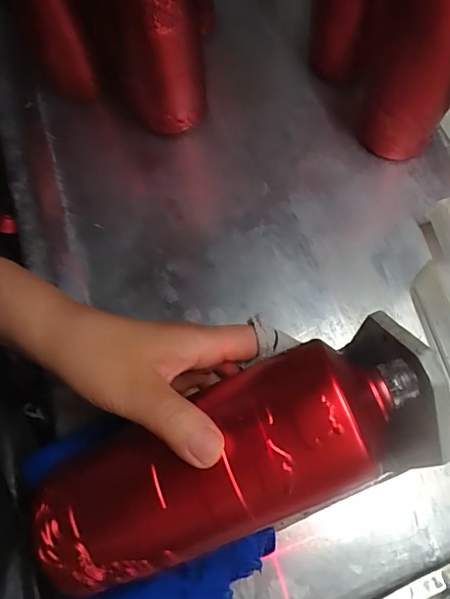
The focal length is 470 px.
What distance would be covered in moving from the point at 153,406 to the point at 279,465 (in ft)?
0.225

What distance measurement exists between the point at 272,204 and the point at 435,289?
16.5 cm

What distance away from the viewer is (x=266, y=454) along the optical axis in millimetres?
237

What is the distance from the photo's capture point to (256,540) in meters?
0.304

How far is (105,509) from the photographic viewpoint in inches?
10.32

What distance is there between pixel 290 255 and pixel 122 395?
223 mm

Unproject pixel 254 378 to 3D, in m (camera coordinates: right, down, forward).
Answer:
(0.017, 0.043, 0.263)

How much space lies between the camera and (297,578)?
33.3 cm

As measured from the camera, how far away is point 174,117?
1.492ft

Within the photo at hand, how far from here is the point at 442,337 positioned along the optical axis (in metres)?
0.368

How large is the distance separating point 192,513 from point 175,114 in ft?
1.144

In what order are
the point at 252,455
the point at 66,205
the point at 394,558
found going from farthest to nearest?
the point at 66,205, the point at 394,558, the point at 252,455

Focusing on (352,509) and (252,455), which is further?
(352,509)

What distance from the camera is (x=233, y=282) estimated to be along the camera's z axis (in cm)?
42.1

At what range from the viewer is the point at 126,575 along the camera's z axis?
0.262 m

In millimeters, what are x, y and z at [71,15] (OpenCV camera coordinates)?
(-127, -238, 398)

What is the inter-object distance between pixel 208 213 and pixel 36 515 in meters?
0.280

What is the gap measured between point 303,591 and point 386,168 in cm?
37.2

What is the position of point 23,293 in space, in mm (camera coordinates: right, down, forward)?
(-117, -4, 295)

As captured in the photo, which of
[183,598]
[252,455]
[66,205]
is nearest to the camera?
[252,455]

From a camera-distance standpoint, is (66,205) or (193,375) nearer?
(193,375)

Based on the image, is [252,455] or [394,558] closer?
[252,455]

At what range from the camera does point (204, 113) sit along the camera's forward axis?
0.479 meters
